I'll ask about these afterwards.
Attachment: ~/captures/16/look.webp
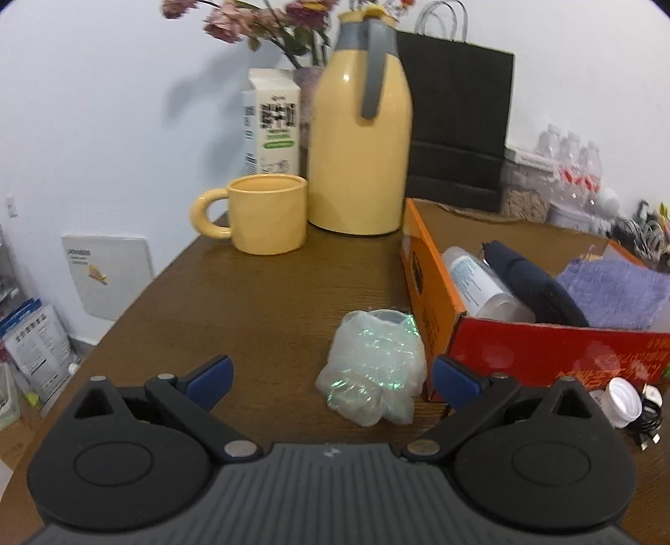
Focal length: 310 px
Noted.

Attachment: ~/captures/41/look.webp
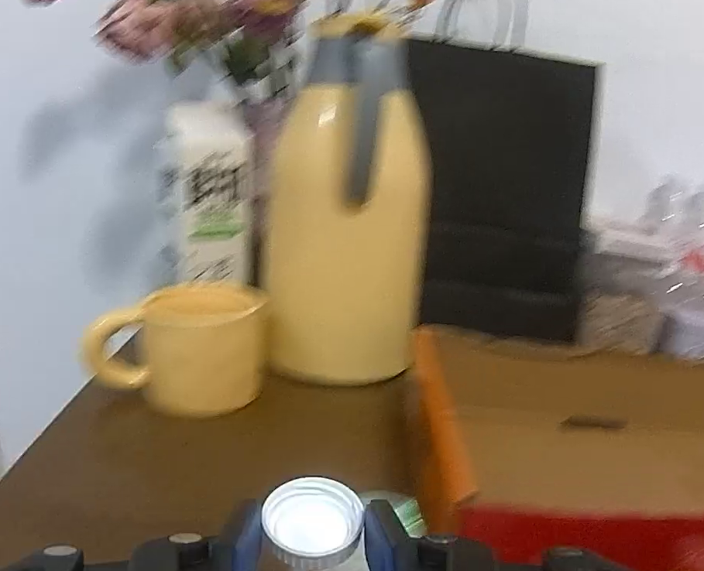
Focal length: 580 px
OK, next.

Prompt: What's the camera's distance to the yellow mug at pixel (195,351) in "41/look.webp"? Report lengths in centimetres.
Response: Around 40.6 centimeters

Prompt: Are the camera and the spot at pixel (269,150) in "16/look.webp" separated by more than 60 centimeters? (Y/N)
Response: N

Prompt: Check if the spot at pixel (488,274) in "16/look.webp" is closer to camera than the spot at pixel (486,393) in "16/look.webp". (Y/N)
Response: N

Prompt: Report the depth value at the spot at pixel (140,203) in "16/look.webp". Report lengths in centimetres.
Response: Around 70.4 centimeters

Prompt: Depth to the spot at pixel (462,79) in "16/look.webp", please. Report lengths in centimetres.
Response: Around 41.8 centimeters

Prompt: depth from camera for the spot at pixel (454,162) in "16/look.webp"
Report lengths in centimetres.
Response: Around 48.7 centimeters

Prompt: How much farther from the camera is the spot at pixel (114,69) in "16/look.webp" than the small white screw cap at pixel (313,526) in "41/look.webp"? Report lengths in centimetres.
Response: 37.9 centimeters

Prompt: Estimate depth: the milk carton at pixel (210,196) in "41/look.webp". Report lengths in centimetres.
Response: Around 54.4 centimeters

